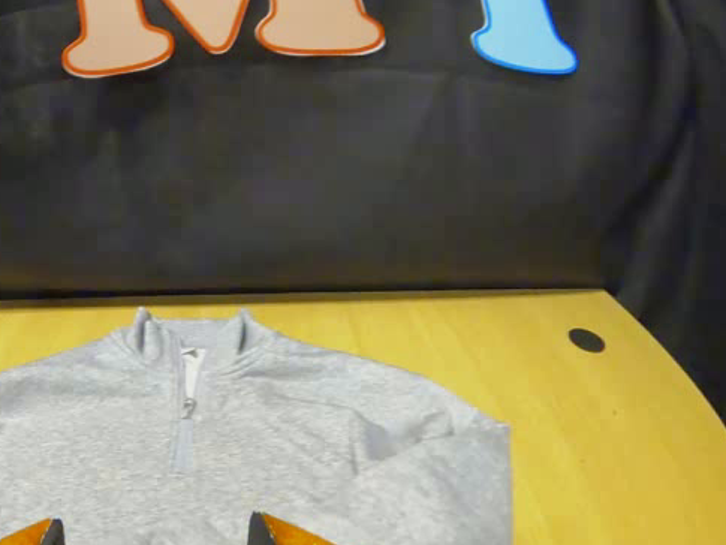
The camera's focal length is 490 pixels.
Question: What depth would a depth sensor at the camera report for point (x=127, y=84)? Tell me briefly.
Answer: About 0.456 m from the camera.

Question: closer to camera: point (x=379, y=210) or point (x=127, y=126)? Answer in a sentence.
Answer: Point (x=127, y=126) is nearer the lens.

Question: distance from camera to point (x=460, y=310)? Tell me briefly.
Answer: Close to 0.628 m.

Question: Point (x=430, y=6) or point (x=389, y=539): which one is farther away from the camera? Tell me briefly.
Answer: Point (x=430, y=6), I'd say.

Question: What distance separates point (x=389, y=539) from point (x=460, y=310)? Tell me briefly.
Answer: About 0.395 m apart.

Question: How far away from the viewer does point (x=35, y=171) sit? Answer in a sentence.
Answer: Point (x=35, y=171) sits about 0.459 m away.

